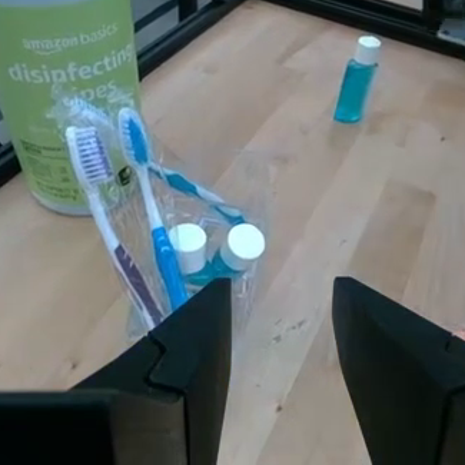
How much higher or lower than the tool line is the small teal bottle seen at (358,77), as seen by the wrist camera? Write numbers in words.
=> Up by twenty-three millimetres.
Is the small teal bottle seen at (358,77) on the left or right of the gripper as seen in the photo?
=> Right.
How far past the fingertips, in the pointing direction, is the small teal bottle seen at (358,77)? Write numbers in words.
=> Three hundred ninety-three millimetres.
